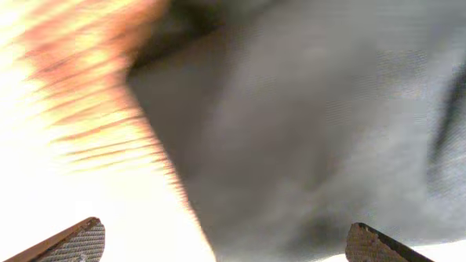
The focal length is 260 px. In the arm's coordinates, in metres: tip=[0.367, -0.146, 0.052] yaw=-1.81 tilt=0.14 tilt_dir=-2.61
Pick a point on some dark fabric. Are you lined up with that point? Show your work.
Dark fabric: at (310, 107)
Where the gripper would land: (215, 147)
Error right in the image: about 0.051 m
Error up in the image: about 0.024 m
Image right, in the arm's axes = (cos(yaw), sin(yaw)) = (cos(-1.81), sin(-1.81)) = (-0.237, -0.972)
Image up, in the arm's axes = (-sin(yaw), cos(yaw)) = (0.972, -0.237)
Move = error right * image right + error up * image up = 0.051 * (-0.237, -0.972) + 0.024 * (0.972, -0.237) = (0.011, -0.055) m
Goal = tip + move = (0.367, -0.146) + (0.011, -0.055) = (0.378, -0.201) m
Distance to move = sqrt(0.011^2 + (-0.055)^2) = 0.056 m
Lined up (within 0.02 m)? 0.056 >= 0.02, so no
